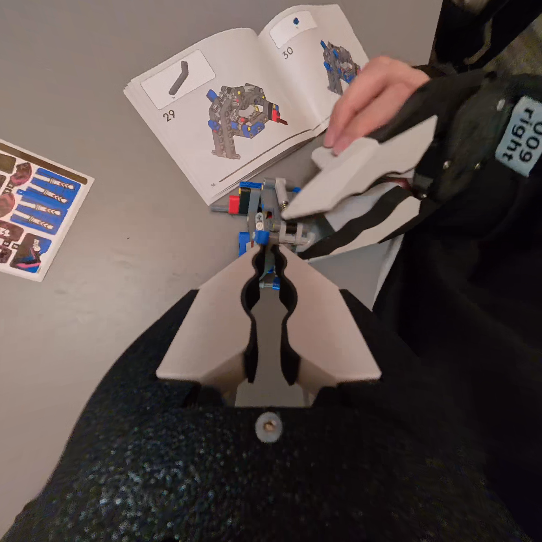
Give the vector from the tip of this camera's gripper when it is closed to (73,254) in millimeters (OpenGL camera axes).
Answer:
(-137, -3, -5)

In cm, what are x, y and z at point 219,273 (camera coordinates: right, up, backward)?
(-2.4, -0.1, -10.8)

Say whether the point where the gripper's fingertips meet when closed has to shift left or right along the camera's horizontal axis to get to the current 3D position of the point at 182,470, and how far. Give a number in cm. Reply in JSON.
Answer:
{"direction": "left", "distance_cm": 1.7}

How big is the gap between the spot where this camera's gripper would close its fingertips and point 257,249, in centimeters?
2.8

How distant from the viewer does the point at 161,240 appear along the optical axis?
179 mm

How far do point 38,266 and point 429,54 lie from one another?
1.634ft

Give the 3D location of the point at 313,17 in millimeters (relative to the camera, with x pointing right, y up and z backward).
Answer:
(42, 252, -226)

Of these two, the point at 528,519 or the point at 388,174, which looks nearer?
the point at 388,174

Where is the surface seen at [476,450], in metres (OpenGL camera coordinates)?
(0.181, -0.158, -0.201)

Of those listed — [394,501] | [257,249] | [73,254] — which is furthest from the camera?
[73,254]

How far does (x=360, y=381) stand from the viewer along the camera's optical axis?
2.49 inches

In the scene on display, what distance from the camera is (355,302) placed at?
90mm

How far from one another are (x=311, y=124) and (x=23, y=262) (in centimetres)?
25.9

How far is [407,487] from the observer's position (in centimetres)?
4.2

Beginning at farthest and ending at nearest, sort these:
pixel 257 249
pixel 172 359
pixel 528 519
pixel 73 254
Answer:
pixel 528 519, pixel 73 254, pixel 257 249, pixel 172 359

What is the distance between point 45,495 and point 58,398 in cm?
14.6

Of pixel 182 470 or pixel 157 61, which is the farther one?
pixel 157 61

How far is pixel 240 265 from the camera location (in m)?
0.112

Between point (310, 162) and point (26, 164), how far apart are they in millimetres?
223

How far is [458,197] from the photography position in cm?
26.2

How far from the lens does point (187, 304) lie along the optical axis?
89 millimetres

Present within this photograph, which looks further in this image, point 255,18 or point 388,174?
point 255,18

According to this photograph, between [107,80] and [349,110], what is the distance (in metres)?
0.182

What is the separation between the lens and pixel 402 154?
0.444ft

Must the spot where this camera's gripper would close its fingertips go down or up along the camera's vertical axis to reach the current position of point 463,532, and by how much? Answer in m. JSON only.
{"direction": "down", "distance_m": 0.057}

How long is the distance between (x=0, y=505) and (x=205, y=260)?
193 mm

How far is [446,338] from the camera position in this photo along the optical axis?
241 millimetres
